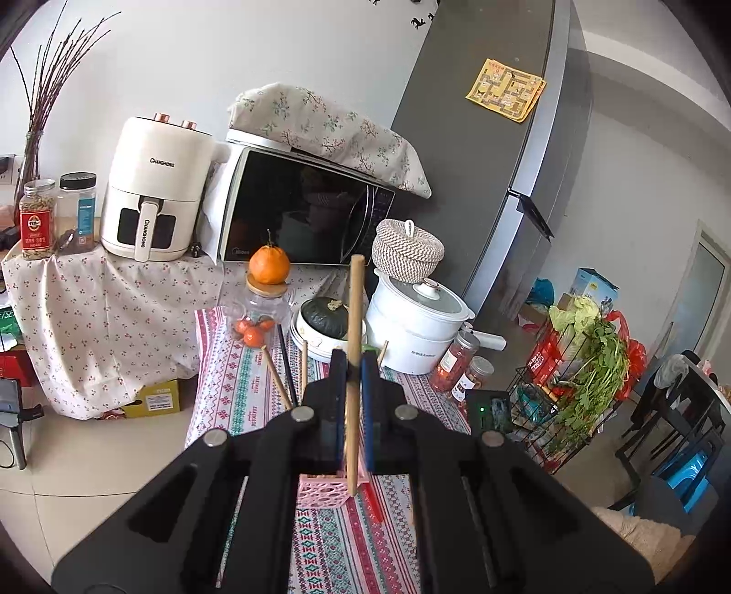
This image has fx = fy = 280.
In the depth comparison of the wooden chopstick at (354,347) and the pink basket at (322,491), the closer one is the wooden chopstick.
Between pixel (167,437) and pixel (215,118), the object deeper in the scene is pixel (215,118).
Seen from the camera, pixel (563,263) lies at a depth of 229cm.
